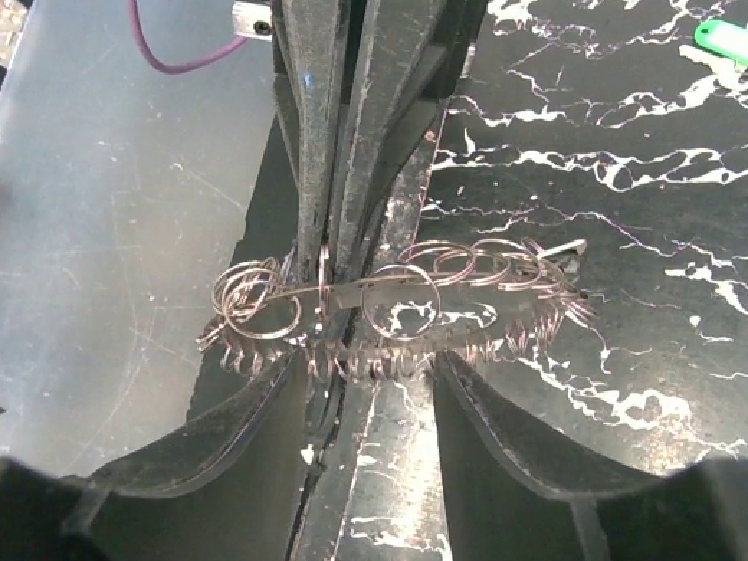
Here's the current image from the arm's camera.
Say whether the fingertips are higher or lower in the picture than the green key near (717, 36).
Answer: In the picture, the fingertips appear lower than the green key near (717, 36).
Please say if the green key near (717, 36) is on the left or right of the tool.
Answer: That's right.
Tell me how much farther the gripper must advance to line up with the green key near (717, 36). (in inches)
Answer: Around 11.8in forward.
